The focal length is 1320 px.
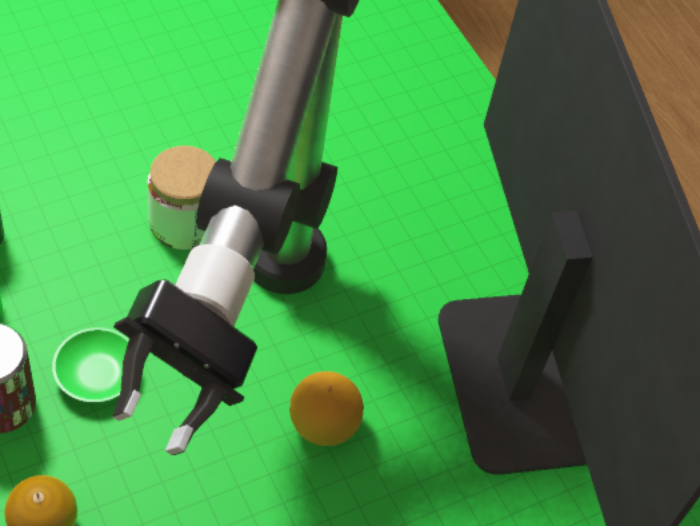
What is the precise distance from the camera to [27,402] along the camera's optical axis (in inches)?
53.83

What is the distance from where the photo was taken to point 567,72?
4.185 ft

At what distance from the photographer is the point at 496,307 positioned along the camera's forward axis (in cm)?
153.3

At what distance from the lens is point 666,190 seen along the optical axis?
108.1cm

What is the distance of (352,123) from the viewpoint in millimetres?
1685

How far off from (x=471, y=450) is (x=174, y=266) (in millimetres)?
402

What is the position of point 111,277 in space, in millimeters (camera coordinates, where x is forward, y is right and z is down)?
(1513, -275, 16)

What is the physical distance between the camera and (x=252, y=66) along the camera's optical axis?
1.725 metres

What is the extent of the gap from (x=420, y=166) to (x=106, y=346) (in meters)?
0.464

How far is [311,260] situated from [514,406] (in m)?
0.280

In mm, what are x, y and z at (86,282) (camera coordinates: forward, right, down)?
(1505, -303, 22)

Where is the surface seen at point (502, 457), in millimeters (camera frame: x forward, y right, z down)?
(1422, 162, 207)

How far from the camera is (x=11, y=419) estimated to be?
136.5 centimetres

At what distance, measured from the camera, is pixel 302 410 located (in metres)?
1.373

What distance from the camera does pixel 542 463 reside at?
1422 mm

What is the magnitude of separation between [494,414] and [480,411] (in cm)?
1.5
